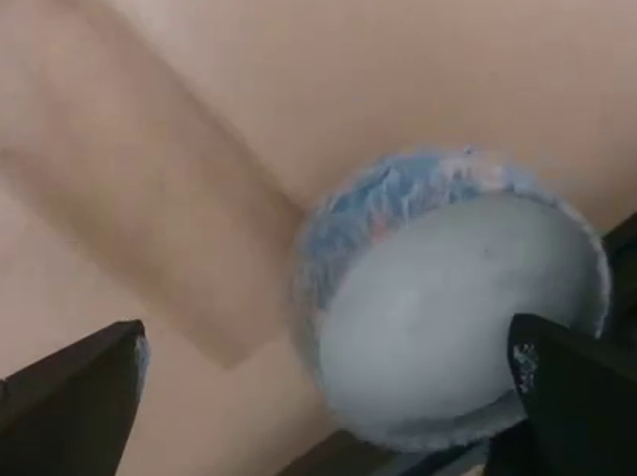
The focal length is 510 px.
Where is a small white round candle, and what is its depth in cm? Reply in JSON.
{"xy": [453, 302], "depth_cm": 9.8}
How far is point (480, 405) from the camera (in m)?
0.110
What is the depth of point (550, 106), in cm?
11.4
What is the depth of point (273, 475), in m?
0.151
